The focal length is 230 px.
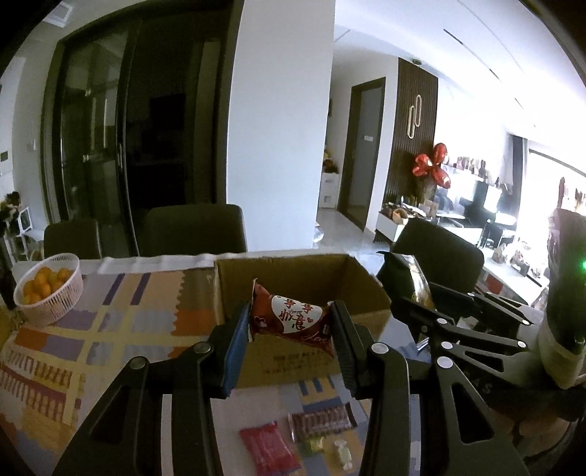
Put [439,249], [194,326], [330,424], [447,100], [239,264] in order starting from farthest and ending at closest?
1. [447,100]
2. [439,249]
3. [194,326]
4. [239,264]
5. [330,424]

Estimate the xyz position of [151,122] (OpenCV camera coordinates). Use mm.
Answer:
(-940, -860, 1132)

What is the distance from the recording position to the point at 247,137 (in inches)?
47.09

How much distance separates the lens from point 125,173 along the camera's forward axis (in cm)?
118.1

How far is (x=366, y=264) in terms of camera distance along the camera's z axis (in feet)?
7.172

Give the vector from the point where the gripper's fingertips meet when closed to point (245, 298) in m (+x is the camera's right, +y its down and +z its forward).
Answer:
(-0.078, 0.051, 0.251)

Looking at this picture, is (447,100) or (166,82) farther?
(447,100)

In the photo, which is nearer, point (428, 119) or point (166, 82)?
point (166, 82)

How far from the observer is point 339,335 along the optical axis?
9.4cm

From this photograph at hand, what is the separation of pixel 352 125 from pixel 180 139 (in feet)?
9.071

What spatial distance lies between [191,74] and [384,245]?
8.608 ft

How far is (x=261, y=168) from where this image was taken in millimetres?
1308

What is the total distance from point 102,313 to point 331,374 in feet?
1.665

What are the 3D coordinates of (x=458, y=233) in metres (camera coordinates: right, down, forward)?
(2.285, -0.209, 2.440)

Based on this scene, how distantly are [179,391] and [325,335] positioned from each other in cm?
8.0

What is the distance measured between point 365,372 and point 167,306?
486mm

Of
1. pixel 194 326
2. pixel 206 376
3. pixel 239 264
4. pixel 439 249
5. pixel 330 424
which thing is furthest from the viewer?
pixel 439 249

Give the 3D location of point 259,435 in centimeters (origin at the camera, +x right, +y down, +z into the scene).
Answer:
(-4.1, 24.5, 22.0)

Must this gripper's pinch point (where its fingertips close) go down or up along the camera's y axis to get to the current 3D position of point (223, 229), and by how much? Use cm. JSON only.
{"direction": "up", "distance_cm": 10.5}

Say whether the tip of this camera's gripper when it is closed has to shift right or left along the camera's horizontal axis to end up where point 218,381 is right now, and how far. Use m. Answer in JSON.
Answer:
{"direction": "left", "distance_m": 0.023}

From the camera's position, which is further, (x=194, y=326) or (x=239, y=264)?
(x=194, y=326)

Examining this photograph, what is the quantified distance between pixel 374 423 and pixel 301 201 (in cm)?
147.5

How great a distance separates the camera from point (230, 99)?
1055 millimetres

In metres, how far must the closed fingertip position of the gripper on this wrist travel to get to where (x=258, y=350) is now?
0.149

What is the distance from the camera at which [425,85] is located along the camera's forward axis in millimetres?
1810

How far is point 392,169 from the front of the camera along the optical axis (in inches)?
90.31

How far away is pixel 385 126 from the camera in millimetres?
2213
